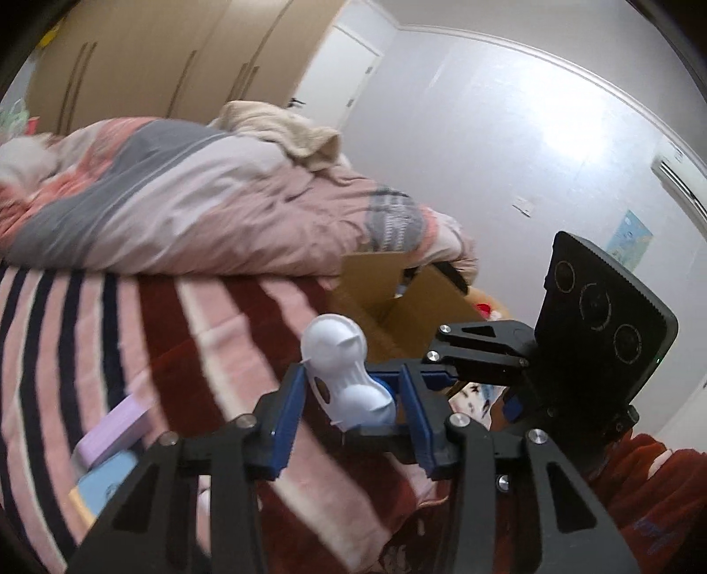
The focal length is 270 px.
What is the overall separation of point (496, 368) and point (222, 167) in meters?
0.522

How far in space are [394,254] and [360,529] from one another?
35.1 cm

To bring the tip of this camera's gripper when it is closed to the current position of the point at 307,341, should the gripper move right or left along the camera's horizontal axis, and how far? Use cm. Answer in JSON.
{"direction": "left", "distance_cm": 2.0}

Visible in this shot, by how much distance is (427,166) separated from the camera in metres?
2.115

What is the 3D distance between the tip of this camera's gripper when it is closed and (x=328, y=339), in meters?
0.026

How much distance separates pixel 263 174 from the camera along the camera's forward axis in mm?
541

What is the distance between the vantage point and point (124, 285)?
318 millimetres

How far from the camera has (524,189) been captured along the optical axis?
1610 mm

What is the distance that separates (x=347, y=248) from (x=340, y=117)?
285.5cm

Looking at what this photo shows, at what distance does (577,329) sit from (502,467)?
90 mm

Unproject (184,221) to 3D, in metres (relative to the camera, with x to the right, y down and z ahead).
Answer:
(-0.265, -0.122, 0.355)

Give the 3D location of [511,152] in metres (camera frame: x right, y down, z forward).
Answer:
(1.233, -1.141, 1.616)

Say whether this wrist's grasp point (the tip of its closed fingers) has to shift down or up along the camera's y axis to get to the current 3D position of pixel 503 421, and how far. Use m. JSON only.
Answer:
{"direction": "down", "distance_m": 0.044}

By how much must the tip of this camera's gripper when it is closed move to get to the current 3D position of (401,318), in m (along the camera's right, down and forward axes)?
(0.075, -0.004, 0.280)

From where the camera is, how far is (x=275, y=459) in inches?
2.67

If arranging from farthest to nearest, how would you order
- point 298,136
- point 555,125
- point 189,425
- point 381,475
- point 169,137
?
point 555,125
point 298,136
point 169,137
point 381,475
point 189,425

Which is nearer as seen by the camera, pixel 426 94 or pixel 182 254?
pixel 182 254

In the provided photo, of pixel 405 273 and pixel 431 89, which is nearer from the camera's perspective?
pixel 405 273

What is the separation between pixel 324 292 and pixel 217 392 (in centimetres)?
30.7

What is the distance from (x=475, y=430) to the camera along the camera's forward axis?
0.070 m

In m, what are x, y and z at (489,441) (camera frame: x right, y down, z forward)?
(0.041, 0.042, 0.064)

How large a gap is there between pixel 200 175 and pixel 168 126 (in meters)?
0.213

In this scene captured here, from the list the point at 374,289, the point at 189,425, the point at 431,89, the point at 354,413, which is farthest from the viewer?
the point at 431,89

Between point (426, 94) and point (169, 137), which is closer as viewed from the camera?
point (169, 137)

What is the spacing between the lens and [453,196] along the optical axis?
79.26 inches

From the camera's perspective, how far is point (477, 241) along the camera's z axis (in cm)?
193.1

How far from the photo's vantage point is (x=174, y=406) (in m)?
0.232
